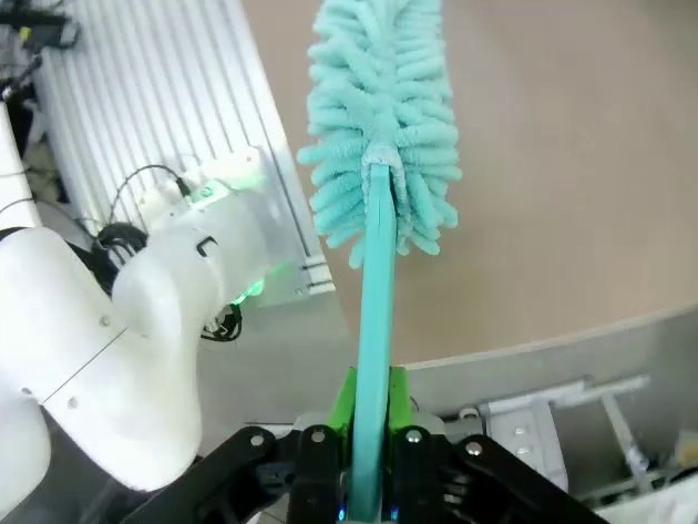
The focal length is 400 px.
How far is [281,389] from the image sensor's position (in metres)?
1.478

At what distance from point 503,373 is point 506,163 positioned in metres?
1.228

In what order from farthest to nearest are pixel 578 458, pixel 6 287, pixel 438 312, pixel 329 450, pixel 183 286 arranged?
pixel 578 458
pixel 438 312
pixel 183 286
pixel 6 287
pixel 329 450

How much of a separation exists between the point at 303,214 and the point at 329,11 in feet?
1.350

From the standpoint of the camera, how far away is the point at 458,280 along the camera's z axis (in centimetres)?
42.3

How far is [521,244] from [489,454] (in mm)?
337

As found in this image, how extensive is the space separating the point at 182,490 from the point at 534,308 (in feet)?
1.361

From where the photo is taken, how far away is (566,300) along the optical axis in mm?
398

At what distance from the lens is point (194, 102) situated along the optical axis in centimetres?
53.5

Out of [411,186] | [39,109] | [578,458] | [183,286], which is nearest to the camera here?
[411,186]

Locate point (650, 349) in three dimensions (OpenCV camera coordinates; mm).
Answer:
(1148, 319, 1207)

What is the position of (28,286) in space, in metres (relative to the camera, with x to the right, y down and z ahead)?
(-0.211, 0.014, 0.207)

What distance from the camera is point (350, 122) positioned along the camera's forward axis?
0.145 meters

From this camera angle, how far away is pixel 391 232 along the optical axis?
0.133 meters

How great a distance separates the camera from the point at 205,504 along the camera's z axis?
0.074 metres

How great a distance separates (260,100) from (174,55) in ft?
0.523

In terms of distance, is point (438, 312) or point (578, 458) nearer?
point (438, 312)

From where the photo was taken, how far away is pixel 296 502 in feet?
0.244

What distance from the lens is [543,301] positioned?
407 mm

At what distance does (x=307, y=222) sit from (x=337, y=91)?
16.50 inches

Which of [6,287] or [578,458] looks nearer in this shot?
[6,287]

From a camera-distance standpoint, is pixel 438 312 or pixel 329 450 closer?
pixel 329 450

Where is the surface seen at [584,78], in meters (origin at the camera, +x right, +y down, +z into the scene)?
(0.222, -0.174, 0.308)
